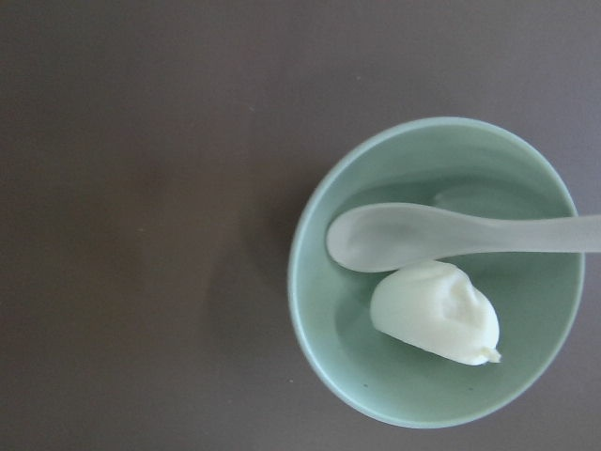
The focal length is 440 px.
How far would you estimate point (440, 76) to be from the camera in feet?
0.723

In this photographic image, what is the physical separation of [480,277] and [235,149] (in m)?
0.131

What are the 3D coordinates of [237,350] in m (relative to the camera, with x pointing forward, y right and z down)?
(0.222, -0.032, 0.062)

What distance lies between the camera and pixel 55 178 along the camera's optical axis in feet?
0.653

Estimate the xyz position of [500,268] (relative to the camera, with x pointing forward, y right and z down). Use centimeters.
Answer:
(20.4, 9.3, 1.9)

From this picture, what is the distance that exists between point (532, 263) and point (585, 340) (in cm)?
10.1

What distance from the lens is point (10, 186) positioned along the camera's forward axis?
19.6cm

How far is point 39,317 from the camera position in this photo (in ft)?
0.674

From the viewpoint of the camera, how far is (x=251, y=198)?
8.39 inches

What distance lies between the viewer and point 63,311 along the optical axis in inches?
8.14

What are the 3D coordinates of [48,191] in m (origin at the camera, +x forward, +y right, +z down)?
(0.199, -0.115, -0.017)

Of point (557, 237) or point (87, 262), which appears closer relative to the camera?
point (557, 237)

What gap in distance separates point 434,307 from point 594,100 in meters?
0.158

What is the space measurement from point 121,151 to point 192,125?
34 mm

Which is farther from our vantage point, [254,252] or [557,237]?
[254,252]

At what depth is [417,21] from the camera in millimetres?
214

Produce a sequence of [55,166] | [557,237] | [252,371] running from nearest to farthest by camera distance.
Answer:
[557,237] → [55,166] → [252,371]

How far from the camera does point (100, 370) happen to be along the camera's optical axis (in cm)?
21.3

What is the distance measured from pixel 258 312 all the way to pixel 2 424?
0.134 m

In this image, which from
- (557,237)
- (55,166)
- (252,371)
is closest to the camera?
(557,237)

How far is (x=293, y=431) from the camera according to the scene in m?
0.233

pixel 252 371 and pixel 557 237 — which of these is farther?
pixel 252 371

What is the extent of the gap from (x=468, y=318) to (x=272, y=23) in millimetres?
157
